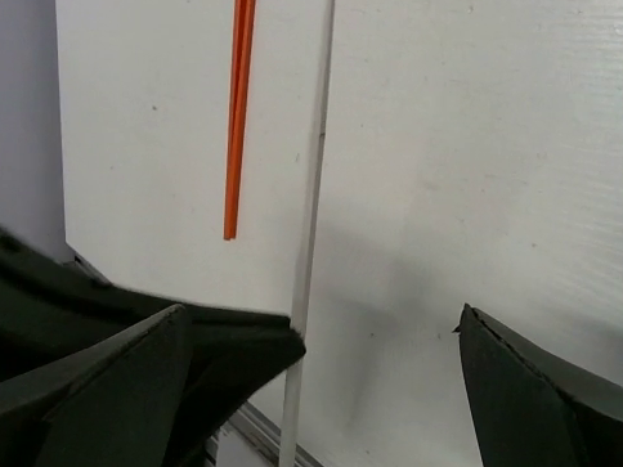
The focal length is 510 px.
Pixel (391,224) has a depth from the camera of 11 inches.
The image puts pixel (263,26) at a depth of 13 inches.
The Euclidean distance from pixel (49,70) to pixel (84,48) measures 5 inches.
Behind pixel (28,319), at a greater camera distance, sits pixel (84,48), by 17 inches.
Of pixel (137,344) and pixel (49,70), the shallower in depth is pixel (137,344).
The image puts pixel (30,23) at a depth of 25 inches.
